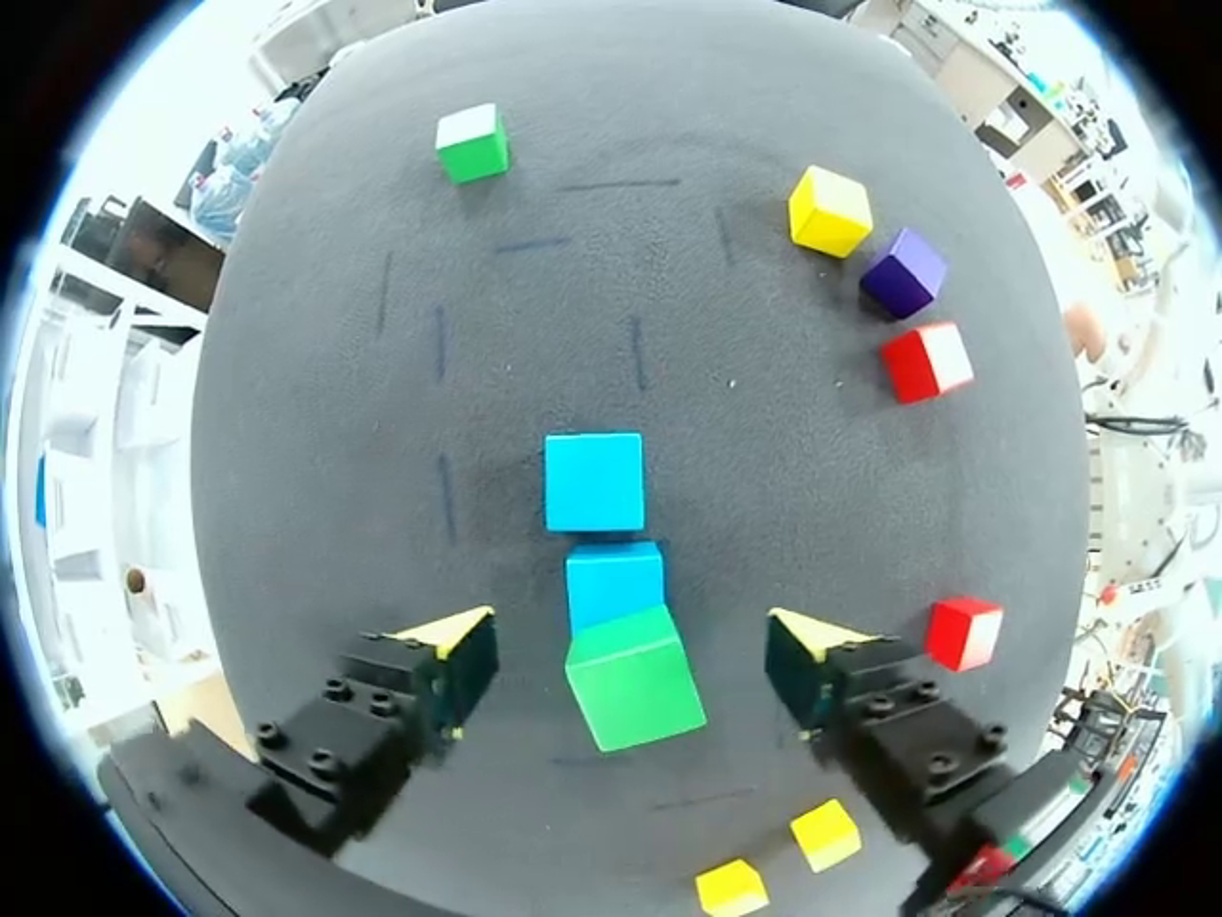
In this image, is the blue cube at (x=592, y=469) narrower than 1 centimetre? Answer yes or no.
no
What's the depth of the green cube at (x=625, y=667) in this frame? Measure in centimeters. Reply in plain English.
By my estimate, the green cube at (x=625, y=667) is 9.2 centimetres from the camera.
